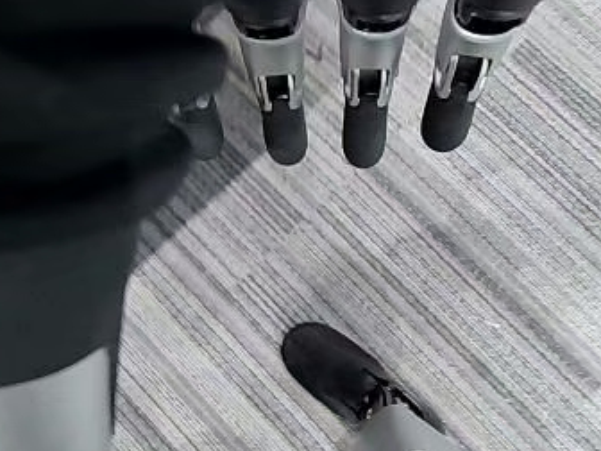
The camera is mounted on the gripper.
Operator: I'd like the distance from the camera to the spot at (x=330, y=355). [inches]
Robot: 21.6 inches
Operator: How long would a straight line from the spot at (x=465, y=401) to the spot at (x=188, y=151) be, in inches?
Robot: 21.2 inches
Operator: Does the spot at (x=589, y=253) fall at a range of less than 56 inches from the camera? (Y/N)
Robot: Y
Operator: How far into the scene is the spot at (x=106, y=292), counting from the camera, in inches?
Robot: 2.9 inches
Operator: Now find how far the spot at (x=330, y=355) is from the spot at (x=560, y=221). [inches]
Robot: 11.0 inches
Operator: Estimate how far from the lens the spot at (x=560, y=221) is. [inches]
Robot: 23.2 inches
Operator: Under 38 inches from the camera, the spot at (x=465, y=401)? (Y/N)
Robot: Y
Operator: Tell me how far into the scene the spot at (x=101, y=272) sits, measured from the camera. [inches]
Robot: 2.8 inches
